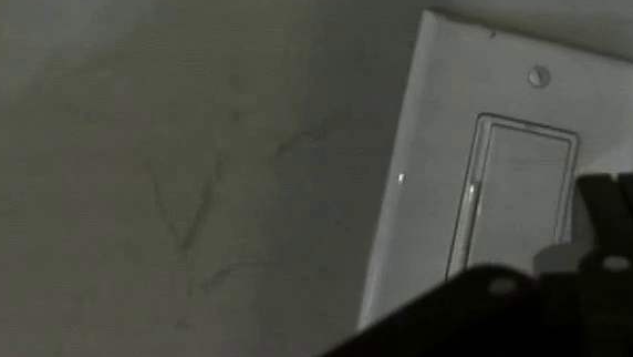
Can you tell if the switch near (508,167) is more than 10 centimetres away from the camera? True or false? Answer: true
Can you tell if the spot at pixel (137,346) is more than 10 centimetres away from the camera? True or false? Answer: true
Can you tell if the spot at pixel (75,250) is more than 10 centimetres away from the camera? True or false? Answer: true
